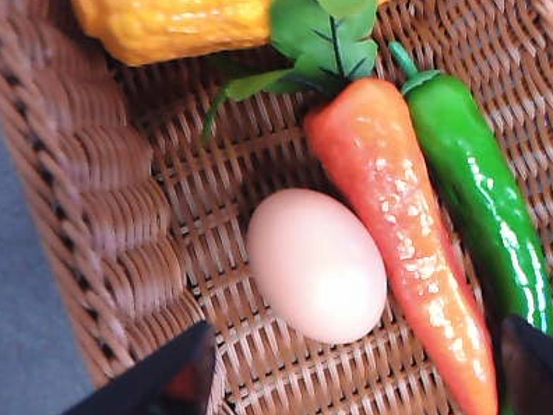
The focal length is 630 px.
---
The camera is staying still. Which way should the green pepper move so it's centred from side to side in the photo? Left.
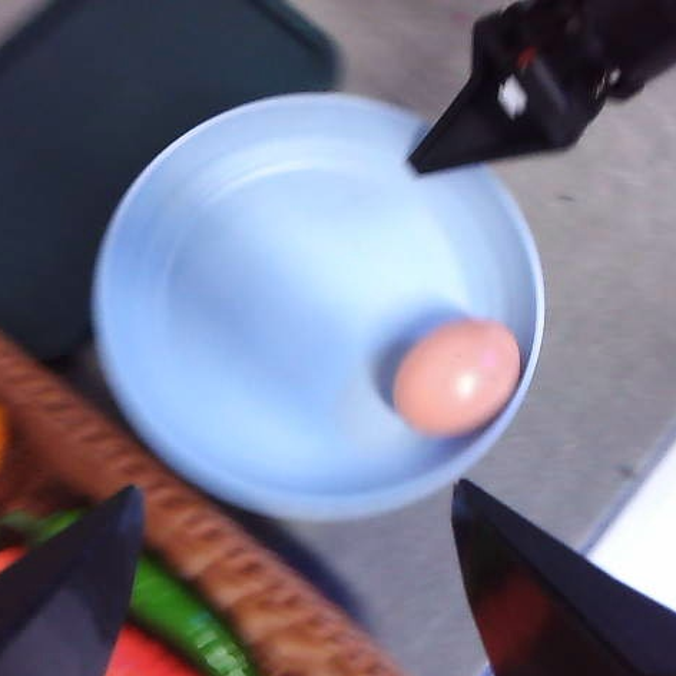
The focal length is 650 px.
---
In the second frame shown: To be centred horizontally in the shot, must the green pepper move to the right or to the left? Right.
